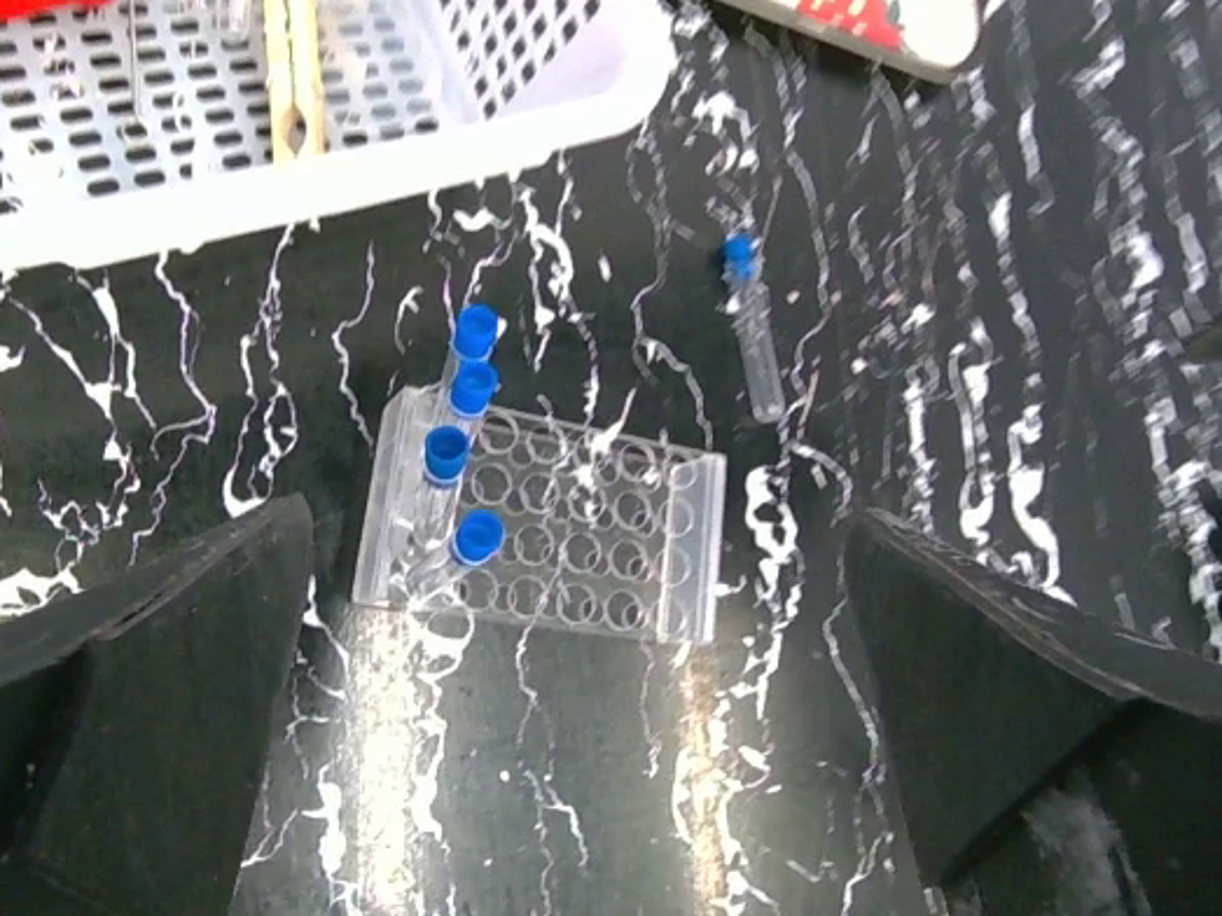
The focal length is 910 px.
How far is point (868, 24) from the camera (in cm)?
51.1
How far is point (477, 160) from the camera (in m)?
0.274
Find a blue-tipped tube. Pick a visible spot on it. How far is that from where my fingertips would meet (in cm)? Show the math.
Where the fingertips would meet: pixel (582, 524), depth ≈ 14.9 cm
Blue-tipped tube: pixel (744, 267), depth ≈ 43.0 cm
Forward = object depth − fingertip depth = 43.0 − 14.9 = 28.1 cm
Right of the fingertips ≈ 7.2 cm
Down from the fingertips ≈ -8.5 cm
Distance = √(forward² + right² + down²) = √(28.1² + 7.2² + (-8.5)²) = 30.2 cm
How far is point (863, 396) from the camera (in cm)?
45.3
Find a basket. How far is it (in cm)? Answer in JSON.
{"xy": [1, 153], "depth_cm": 31.2}
